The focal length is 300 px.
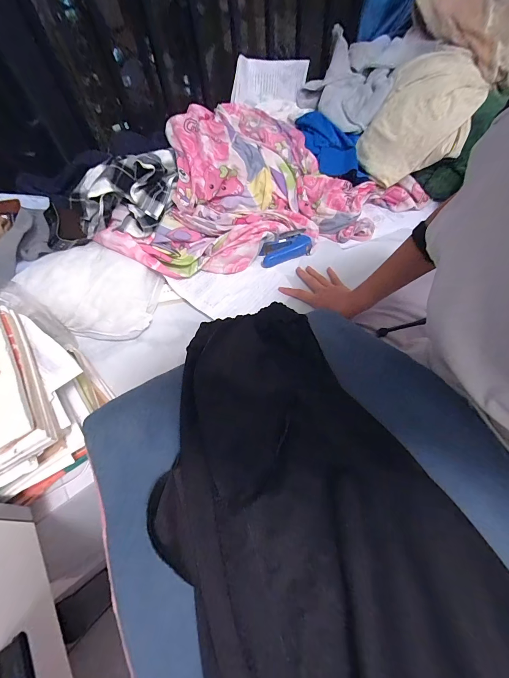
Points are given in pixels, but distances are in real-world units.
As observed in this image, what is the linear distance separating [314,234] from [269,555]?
63.0cm

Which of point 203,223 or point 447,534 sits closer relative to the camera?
point 447,534

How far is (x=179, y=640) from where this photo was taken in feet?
0.799

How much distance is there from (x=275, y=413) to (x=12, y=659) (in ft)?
0.964

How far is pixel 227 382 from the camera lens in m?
0.335

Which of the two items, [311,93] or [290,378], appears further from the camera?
[311,93]

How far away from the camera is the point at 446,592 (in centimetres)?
22.7

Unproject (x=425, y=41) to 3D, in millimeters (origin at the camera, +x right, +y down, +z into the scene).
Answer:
(444, -770, 772)

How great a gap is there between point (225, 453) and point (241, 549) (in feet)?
0.263

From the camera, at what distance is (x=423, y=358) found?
0.440 metres

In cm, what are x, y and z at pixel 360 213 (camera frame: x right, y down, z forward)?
(26.1, -31.0, 73.5)

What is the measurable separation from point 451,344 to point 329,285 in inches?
13.60

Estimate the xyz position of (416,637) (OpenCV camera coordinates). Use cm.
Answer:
(11.9, 22.0, 21.9)

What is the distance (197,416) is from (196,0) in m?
0.939

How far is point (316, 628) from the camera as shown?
22.8 centimetres

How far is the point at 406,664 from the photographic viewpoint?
0.214 metres

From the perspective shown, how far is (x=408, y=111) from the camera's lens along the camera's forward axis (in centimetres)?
71.0

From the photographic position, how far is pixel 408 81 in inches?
28.70

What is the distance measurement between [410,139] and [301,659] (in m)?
0.929

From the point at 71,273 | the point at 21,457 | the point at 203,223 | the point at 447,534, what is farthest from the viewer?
the point at 203,223

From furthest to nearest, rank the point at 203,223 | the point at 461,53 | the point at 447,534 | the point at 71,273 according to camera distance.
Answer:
the point at 461,53 > the point at 203,223 > the point at 71,273 > the point at 447,534

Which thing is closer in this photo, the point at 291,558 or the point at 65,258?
the point at 291,558

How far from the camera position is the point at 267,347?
354mm
